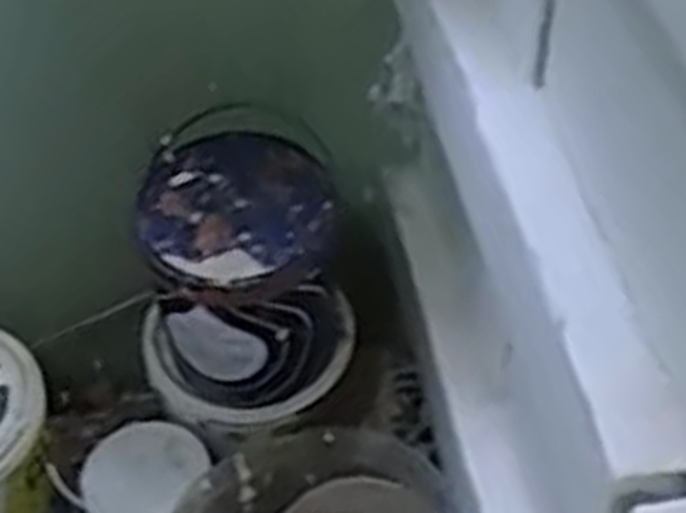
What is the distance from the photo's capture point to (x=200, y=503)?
977 millimetres

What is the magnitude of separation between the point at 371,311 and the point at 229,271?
36.9cm

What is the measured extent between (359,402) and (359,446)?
258 mm

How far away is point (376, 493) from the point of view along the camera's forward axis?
1.012 m

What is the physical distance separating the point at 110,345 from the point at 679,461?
0.779 metres

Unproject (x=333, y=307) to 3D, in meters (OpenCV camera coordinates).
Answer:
(-0.009, 0.043, 1.061)

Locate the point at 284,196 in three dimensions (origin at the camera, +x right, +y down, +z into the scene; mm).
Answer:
(-43, -44, 935)

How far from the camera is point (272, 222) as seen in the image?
922mm

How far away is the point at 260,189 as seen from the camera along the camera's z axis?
93.6cm

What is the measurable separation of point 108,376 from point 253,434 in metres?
0.251

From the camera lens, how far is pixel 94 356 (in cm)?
124.0

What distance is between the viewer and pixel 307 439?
1.012 metres

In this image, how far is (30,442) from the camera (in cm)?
102.2

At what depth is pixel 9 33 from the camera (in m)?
1.294

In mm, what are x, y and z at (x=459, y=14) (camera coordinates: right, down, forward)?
(73, -152, 809)

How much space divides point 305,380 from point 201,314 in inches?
5.11

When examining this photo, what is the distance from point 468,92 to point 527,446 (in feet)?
0.777

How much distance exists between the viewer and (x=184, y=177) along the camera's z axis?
0.964 m
